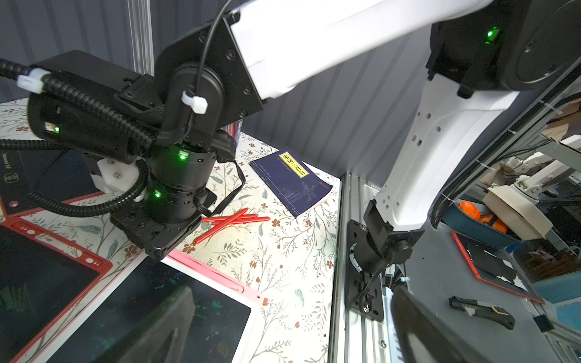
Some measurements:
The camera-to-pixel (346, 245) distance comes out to 17 in.
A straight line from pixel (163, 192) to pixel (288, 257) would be 10 in long.
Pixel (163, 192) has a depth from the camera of 8 in.
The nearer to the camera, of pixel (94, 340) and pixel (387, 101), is pixel (94, 340).
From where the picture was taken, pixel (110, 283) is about 10 in away.
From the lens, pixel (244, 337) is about 10 in away.
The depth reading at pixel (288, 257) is 15 in.
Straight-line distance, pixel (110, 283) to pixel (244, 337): 7 in.
